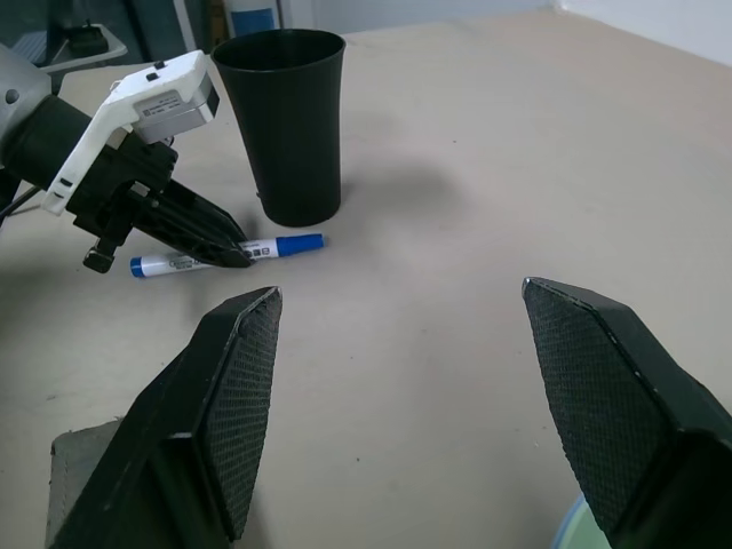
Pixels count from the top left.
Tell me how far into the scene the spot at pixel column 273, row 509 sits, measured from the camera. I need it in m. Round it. 0.18 metres
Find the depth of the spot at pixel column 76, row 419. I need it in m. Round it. 0.22 metres
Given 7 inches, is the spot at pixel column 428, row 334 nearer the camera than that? no
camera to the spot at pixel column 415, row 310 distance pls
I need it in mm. 261 millimetres
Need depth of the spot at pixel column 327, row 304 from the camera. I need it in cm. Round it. 27 centimetres
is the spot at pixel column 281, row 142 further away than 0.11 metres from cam yes
